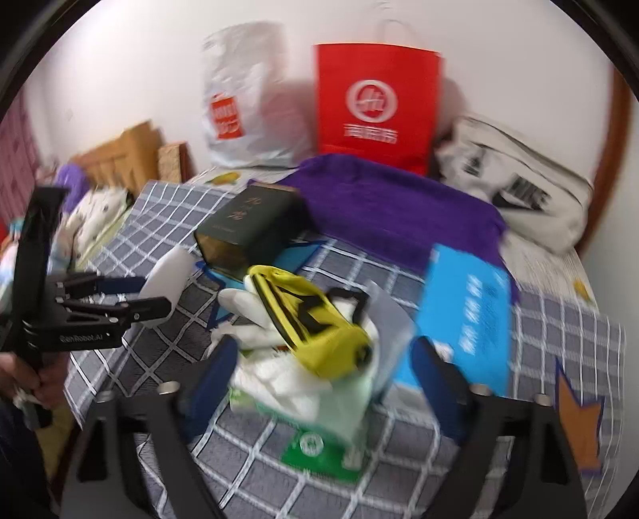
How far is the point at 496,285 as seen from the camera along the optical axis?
0.19m

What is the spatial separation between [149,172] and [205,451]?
38.56 inches

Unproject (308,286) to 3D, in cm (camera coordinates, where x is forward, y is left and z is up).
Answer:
(20.7, 1.3, -1.3)

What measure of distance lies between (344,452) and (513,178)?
456 millimetres

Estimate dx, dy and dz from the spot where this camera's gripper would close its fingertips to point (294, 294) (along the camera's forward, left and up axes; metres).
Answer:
(0.066, 0.025, 0.019)

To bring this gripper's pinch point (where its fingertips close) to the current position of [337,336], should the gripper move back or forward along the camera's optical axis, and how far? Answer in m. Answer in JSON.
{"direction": "forward", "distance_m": 0.023}

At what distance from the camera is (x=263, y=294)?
0.18 m

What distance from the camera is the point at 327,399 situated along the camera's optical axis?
0.510 feet

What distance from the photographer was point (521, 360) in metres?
0.19

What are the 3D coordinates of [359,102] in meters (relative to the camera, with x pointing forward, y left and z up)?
(0.369, -0.064, 0.309)

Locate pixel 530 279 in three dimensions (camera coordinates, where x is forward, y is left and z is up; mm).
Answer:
(273, -310, -12)

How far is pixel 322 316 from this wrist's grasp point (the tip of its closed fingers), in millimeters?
49

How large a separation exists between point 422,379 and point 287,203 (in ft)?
0.79

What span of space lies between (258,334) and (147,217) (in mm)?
378

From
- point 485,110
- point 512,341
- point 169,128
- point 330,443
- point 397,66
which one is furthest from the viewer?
point 169,128

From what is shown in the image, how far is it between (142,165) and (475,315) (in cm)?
105.7

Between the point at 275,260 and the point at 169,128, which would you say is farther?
the point at 169,128

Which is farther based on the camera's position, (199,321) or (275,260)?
(275,260)

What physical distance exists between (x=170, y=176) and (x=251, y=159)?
20.81 inches

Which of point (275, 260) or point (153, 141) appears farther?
point (153, 141)

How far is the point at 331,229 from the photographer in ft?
1.01

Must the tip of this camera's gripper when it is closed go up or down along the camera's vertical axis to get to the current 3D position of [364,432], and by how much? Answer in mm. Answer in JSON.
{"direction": "down", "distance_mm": 82}

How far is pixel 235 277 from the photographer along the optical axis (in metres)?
0.27

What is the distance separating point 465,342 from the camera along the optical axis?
0.15m

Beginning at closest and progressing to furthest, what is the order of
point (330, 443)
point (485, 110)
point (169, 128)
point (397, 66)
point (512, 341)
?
point (330, 443) → point (512, 341) → point (397, 66) → point (485, 110) → point (169, 128)

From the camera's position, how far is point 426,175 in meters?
0.42

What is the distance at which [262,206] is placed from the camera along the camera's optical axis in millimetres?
266
